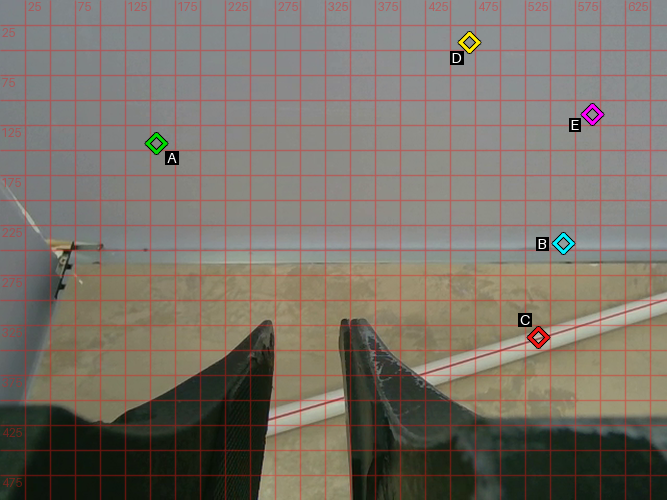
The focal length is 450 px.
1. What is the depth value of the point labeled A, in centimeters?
~45.1 centimetres.
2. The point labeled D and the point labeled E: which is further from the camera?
The point labeled E.
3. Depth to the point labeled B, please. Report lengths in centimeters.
~62.0 centimetres.
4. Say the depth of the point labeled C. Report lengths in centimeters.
~53.0 centimetres.
